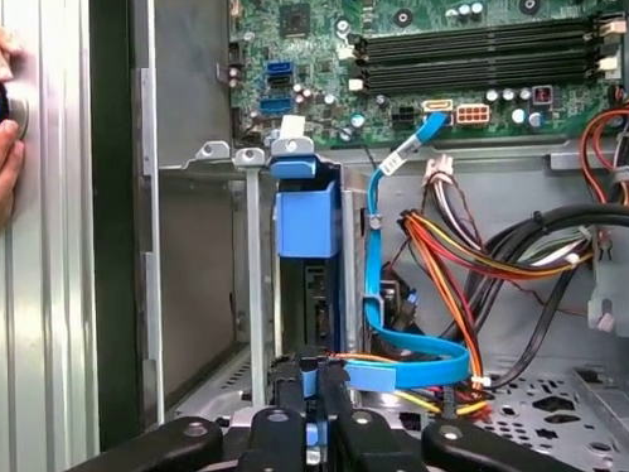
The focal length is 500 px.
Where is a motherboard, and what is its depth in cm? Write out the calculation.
Position in the image: (391, 5)
Opposite edges: (230, 17), (622, 17)
Span in pixels = 622 - 230 = 392 px
Actual span ≈ 24.2 cm
Distance = focal length × actual span / span in pixels = 500 × 24.2 / 392 = 30.9 cm
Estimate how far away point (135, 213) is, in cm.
20.2
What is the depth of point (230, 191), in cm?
36.4
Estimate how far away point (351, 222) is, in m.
0.205
